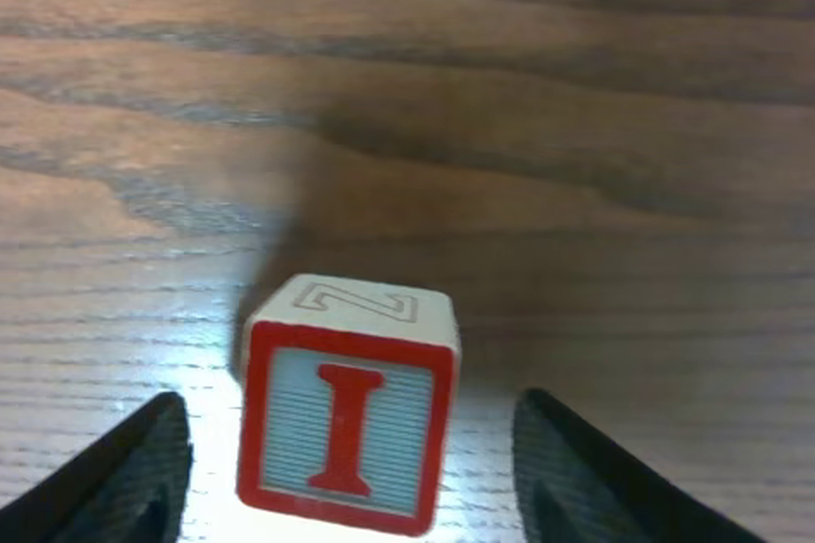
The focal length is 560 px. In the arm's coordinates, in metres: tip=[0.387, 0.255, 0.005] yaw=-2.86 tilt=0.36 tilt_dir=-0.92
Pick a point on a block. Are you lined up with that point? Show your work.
Block: at (351, 346)
Spot straight below the gripper: (342, 435)
Gap right in the picture ≈ 0.004 m
Gap up in the picture ≈ 0.021 m
Picture right, in the arm's axes = (cos(yaw), sin(yaw)) = (cos(-2.86), sin(-2.86)) = (-0.961, -0.278)
Picture up, in the arm's axes = (-sin(yaw), cos(yaw)) = (0.278, -0.961)
Move = gap right × picture right + gap up × picture up = 0.004 × (-0.961, -0.278) + 0.021 × (0.278, -0.961) = (0.002, -0.021) m
Target = tip + move = (0.387, 0.255) + (0.002, -0.021) = (0.389, 0.234) m
Distance to move = √(0.002² + (-0.021)²) = 0.021 m
Lined up (within 0.02 m)? 0.021 ≥ 0.02, so no
